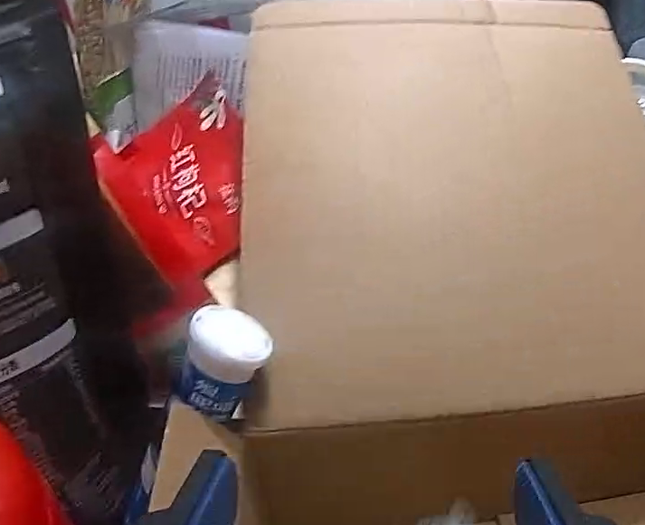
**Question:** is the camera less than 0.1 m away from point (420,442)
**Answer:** no

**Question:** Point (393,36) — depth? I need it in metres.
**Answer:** 0.302 m

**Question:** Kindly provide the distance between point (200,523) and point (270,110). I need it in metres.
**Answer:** 0.228 m

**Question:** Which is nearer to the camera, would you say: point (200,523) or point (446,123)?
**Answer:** point (200,523)

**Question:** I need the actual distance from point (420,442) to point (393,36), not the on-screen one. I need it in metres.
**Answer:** 0.222 m

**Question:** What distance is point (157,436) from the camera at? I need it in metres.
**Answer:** 0.249 m

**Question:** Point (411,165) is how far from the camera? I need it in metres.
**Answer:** 0.266 m

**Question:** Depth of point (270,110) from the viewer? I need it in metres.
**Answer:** 0.282 m

